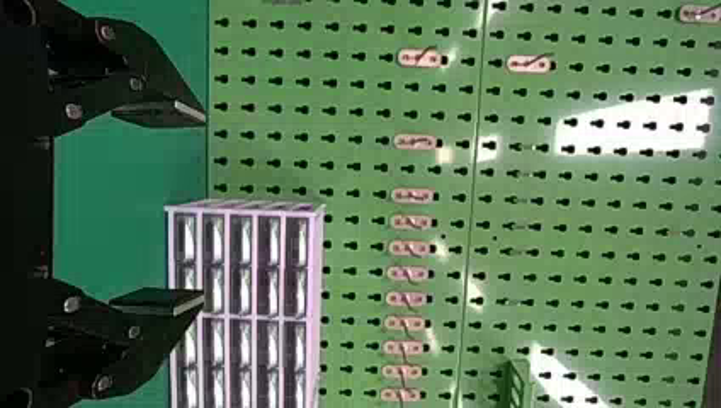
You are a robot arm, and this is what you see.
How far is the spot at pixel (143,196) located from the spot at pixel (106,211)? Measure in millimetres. I'd say 73 millimetres.
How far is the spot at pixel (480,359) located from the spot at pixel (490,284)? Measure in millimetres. I'd say 154 millimetres.
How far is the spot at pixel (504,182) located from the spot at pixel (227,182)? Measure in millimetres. I'd say 520 millimetres.
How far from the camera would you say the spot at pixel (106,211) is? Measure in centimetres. Roughly 41.4 centimetres from the viewpoint.
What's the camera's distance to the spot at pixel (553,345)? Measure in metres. 0.723 metres, roughly.
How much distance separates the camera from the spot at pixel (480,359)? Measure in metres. Estimated at 0.725 metres.
